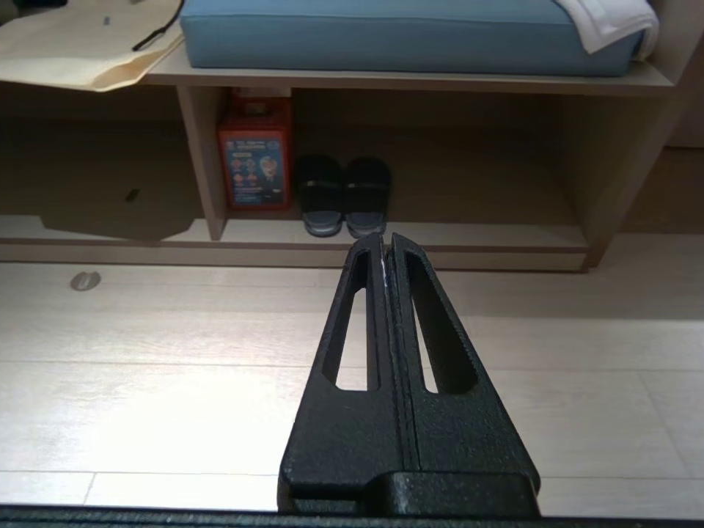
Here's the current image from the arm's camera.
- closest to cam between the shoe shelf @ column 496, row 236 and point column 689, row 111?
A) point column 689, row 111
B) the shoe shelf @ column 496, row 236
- B) the shoe shelf @ column 496, row 236
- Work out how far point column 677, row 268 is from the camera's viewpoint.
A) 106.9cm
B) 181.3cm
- A) 106.9cm
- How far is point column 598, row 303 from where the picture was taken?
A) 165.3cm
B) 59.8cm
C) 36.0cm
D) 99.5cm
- D) 99.5cm
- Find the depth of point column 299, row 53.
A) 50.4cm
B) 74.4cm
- B) 74.4cm
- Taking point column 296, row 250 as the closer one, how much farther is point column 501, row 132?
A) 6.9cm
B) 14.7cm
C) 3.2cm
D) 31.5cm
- D) 31.5cm
